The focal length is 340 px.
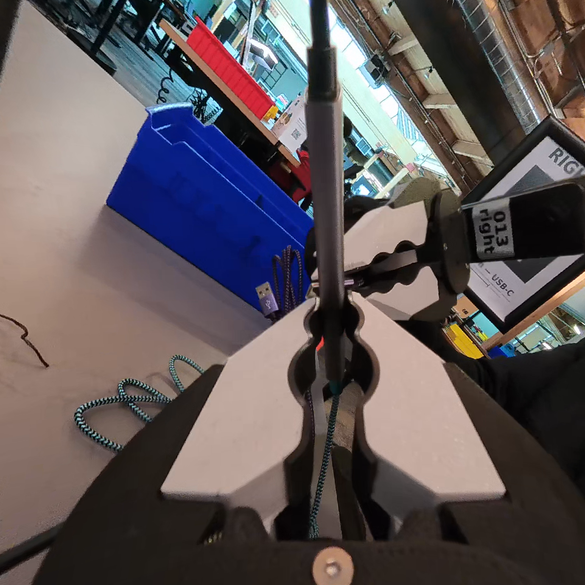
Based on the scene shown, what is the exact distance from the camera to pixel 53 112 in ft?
1.496

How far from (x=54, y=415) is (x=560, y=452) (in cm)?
47.4

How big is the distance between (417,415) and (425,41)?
15.744 feet

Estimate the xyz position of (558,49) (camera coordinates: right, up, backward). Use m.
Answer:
(2.766, 2.463, -3.554)

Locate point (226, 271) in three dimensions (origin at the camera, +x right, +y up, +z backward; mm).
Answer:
(-73, 18, -418)

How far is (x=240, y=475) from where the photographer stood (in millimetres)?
64

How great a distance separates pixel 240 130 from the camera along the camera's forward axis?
1861mm

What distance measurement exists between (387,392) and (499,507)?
3.3 cm

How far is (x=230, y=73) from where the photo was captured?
67.14 inches

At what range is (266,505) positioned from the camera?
0.065m

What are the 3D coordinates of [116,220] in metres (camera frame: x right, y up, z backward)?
(-0.169, 0.064, -0.373)

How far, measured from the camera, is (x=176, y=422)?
7.8cm

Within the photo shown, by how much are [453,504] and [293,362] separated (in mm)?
52

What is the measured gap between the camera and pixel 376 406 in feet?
0.249

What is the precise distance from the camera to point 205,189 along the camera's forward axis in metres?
0.369

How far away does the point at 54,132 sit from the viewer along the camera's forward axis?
42.2 cm
